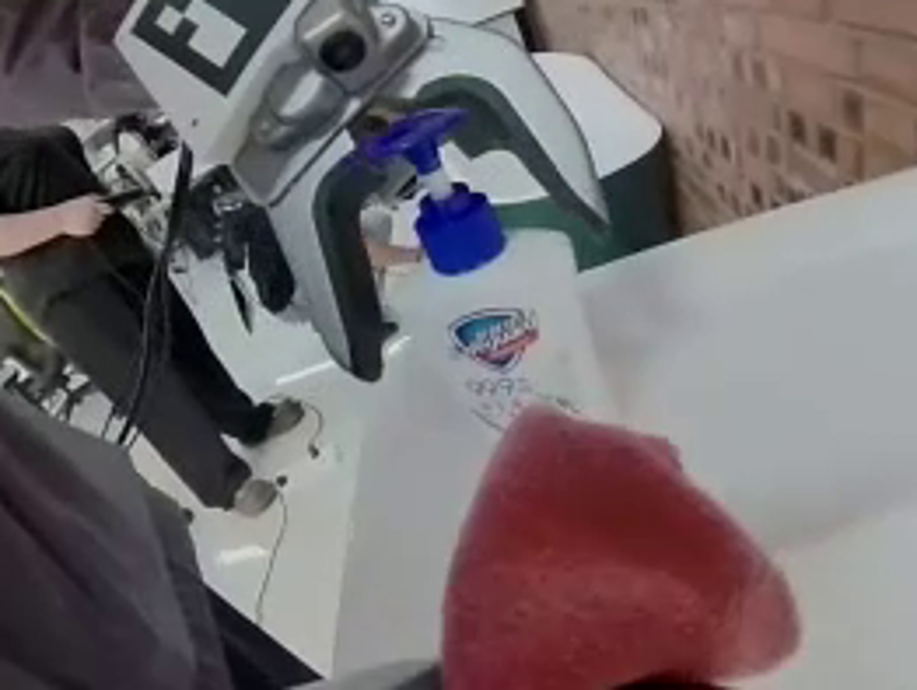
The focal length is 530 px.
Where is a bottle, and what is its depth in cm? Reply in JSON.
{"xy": [495, 313], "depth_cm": 19.3}
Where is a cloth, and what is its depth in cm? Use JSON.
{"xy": [596, 576], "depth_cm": 8.6}
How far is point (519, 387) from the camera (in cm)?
21.1
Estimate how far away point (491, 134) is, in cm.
21.4
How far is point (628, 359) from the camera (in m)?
0.303
